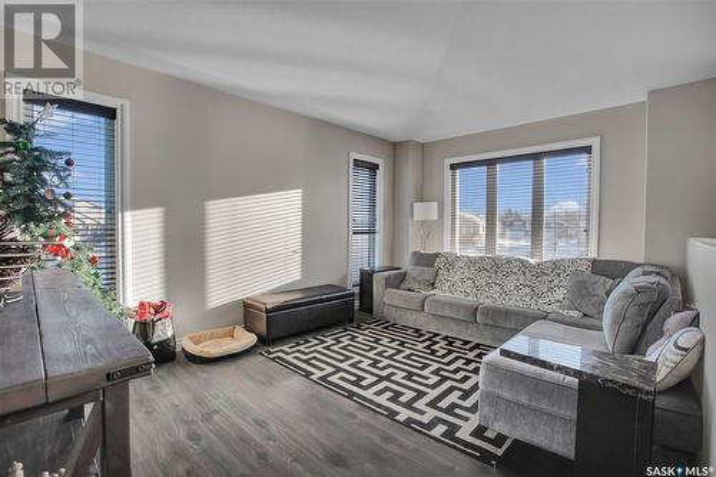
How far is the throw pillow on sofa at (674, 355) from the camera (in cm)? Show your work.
Endpoints: (646, 359), (702, 332)
True span: about 28.6 cm
Apparent span = sqrt((702 - 646)^2 + (359 - 332)^2) = 62 px
Focal length: about 330 px
Distance from the camera = focal length * true span / apparent span = 330 * 28.6 / 62 = 152.2 cm
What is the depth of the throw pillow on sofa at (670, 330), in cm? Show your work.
Endpoints: (646, 351), (698, 317)
True span: about 33.9 cm
Apparent span = sqrt((698 - 646)^2 + (351 - 317)^2) = 62 px
Distance from the camera = focal length * true span / apparent span = 330 * 33.9 / 62 = 180.4 cm
